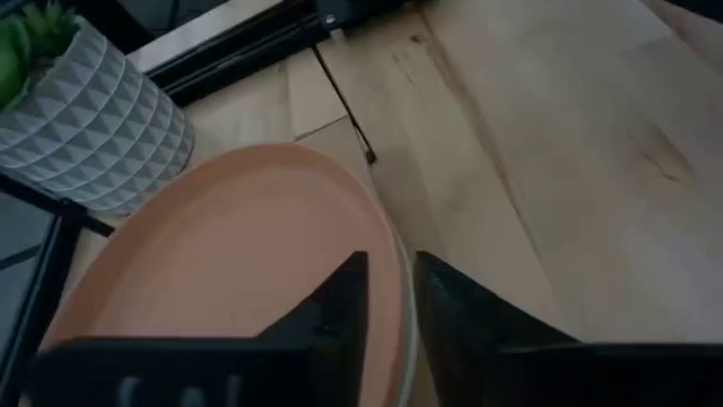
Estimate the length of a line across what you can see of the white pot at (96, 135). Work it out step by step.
Real size ≈ 13.3 cm
Edges: (49, 189), (146, 77)
Size in pixels = √((146 − 49)² + (189 − 77)²) = 148 px
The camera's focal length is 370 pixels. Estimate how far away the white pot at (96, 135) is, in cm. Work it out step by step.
Depth = focal length × real size ÷ size in pixels = 370 × 13.3 ÷ 148 = 33.2 cm
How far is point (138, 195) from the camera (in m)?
0.341
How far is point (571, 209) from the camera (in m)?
0.212
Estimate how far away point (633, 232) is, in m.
0.195
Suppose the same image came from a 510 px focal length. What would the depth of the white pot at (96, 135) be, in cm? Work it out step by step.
Depth = focal length × real size ÷ size in pixels = 510 × 13.3 ÷ 148 = 45.8 cm
